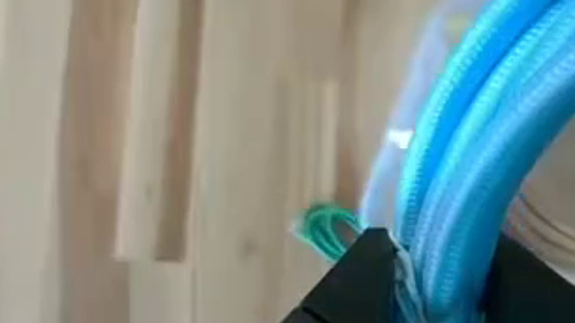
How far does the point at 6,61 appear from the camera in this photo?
0.420 m

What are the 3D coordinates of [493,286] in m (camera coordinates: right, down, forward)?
(0.029, 0.017, 0.082)

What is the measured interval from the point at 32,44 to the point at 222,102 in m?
0.132

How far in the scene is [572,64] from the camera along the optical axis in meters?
0.072

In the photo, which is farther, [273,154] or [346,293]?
[273,154]

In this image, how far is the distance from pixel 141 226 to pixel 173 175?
0.036m

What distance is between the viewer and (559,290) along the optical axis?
0.246 ft

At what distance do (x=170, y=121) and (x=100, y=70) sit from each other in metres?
0.058

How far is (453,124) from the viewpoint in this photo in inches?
3.32

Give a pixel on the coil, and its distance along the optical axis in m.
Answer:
(431, 269), 0.085 m

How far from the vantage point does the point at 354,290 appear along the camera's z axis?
3.06 inches

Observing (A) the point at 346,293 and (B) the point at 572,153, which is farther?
(B) the point at 572,153

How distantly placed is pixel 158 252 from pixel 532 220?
221 millimetres

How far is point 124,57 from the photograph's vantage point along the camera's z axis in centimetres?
40.6

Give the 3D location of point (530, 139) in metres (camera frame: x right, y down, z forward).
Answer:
(0.032, -0.003, 0.076)

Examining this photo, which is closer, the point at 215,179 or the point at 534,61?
the point at 534,61

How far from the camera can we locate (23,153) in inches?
16.10

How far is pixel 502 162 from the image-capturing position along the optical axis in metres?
0.078
